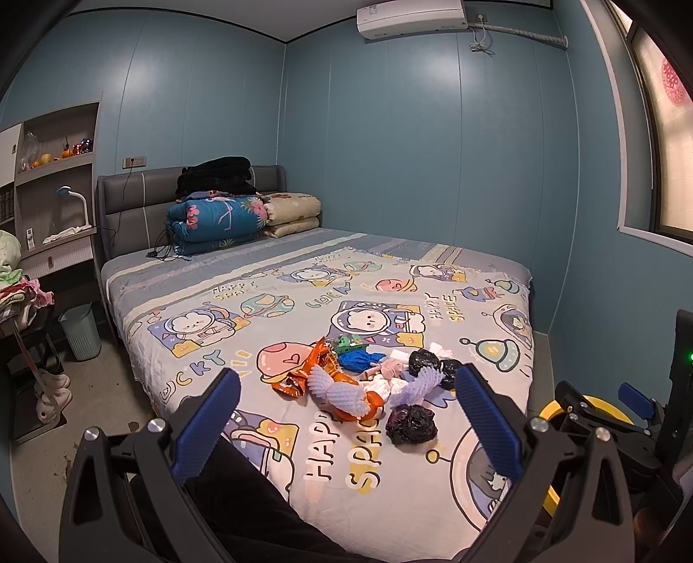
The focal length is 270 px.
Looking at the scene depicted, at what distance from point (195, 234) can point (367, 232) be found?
1344 mm

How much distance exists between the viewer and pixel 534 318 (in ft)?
5.13

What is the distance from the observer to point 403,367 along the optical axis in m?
0.54

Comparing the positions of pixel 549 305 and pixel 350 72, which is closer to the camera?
pixel 549 305

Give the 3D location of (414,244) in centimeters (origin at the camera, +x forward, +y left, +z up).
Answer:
(182.5, -47.9, 35.9)

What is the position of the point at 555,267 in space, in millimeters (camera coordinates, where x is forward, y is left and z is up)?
(1385, -1404, 181)

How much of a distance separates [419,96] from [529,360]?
1931mm

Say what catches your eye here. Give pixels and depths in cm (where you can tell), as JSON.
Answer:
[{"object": "pale green wastebasket", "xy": [80, 331]}, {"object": "blue bag", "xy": [357, 359], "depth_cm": 53.3}]

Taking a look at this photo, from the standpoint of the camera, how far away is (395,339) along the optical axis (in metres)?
0.66

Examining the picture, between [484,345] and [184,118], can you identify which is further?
[184,118]

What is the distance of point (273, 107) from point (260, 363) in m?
2.76

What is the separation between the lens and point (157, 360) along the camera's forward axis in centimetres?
51.2

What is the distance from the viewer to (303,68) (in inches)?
77.35

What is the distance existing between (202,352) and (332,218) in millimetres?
1957

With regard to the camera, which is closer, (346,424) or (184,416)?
(184,416)

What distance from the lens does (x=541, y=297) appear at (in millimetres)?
1501

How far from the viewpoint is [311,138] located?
7.208 ft

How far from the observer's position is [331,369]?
19.68 inches
